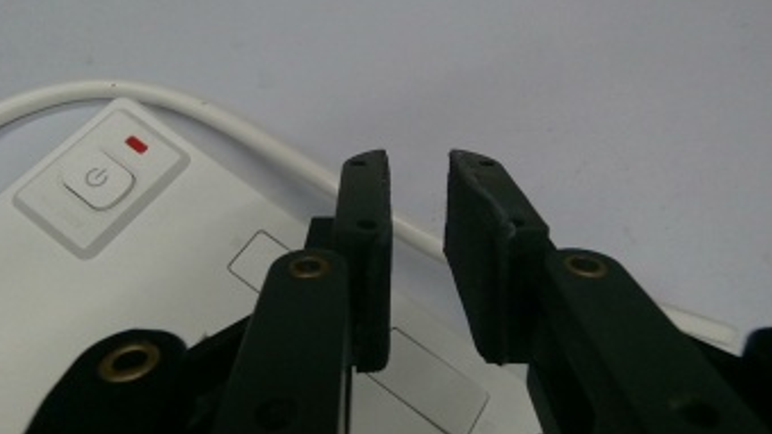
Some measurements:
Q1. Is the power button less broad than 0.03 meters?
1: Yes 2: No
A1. 1

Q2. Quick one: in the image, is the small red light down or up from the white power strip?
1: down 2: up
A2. 2

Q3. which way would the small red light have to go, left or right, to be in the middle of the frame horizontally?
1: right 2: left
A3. 1

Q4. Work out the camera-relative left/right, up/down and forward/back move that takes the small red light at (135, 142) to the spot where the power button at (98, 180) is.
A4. Left by 0.007 meters, down by 0.011 meters, back by 0.006 meters

